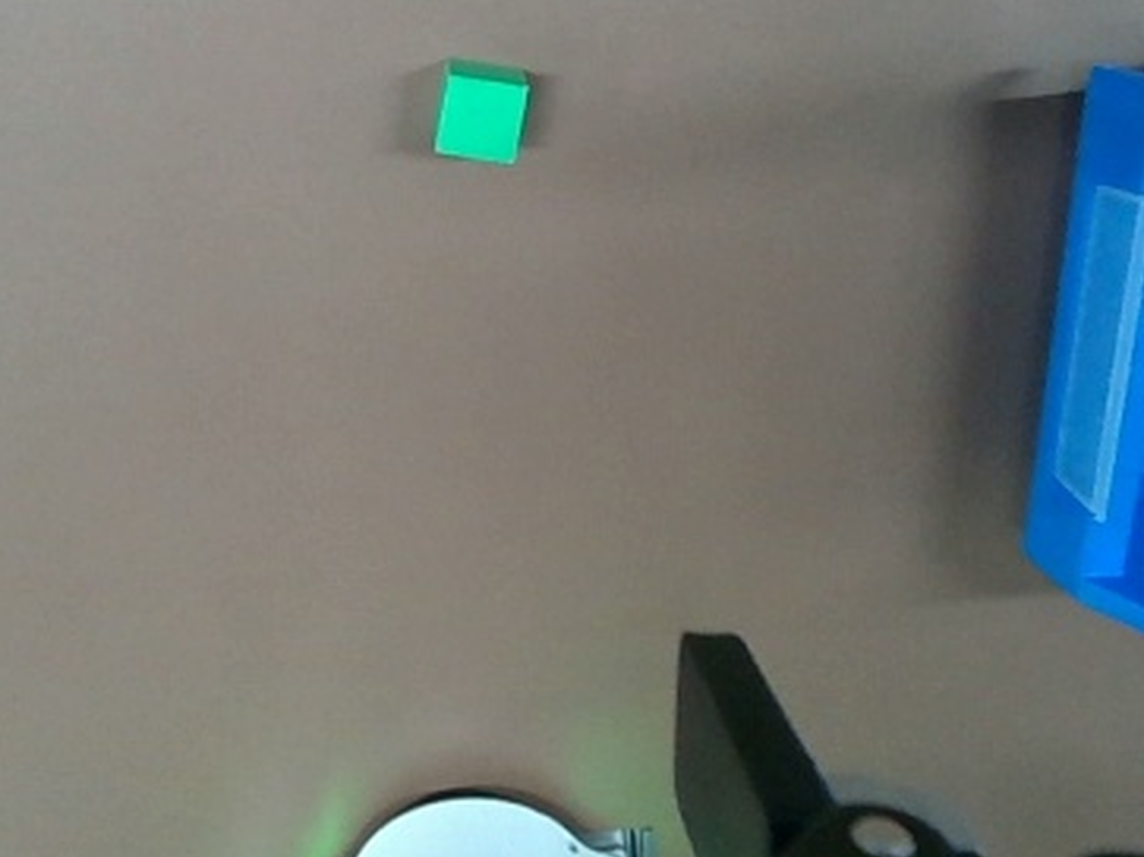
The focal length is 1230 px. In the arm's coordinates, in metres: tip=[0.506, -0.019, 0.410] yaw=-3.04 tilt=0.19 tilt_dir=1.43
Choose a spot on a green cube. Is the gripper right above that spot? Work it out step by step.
Green cube: pixel (483, 108)
Going straight down, the gripper lands at: (414, 144)
Error right in the picture ≈ 0.031 m
Error up in the picture ≈ 0.019 m
Picture right, in the arm's axes = (cos(yaw), sin(yaw)) = (cos(-3.04), sin(-3.04)) = (-0.995, -0.101)
Picture up, in the arm's axes = (-sin(yaw), cos(yaw)) = (0.101, -0.995)
Move = error right × picture right + error up × picture up = 0.031 × (-0.995, -0.101) + 0.019 × (0.101, -0.995) = (-0.029, -0.022) m
New position = tip + move = (0.506, -0.019) + (-0.029, -0.022) = (0.477, -0.041) m
Length of the move = √((-0.029)² + (-0.022)²) = 0.036 m
Lined up (within 0.02 m)? 0.036 ≥ 0.02, so no
